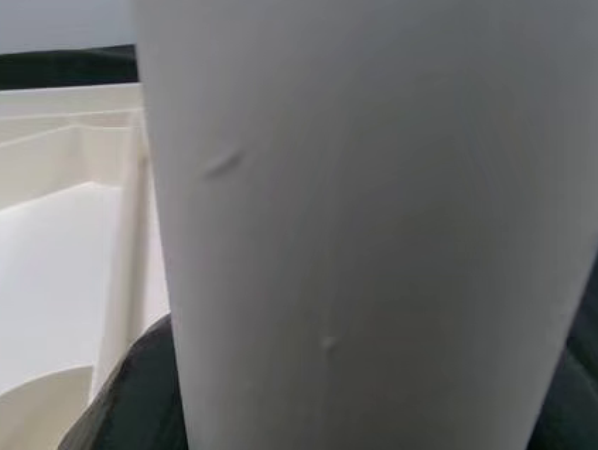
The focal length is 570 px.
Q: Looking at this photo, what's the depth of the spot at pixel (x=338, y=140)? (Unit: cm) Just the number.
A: 4.8
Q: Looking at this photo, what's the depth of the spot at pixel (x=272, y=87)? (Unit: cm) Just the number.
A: 4.7
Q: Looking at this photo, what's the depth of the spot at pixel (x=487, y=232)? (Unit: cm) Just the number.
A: 5.1
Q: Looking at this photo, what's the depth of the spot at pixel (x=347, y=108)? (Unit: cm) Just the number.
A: 4.7
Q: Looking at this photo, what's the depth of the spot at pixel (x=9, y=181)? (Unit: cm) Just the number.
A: 26.1
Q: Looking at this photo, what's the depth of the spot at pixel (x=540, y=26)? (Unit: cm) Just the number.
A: 4.5
